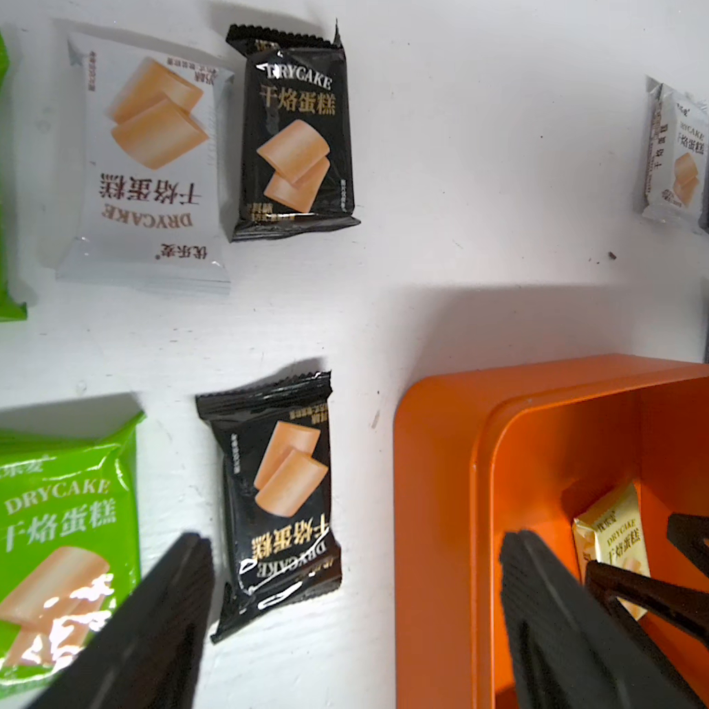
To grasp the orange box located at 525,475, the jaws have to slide right.
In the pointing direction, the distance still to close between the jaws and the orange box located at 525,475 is one hundred sixteen millimetres.
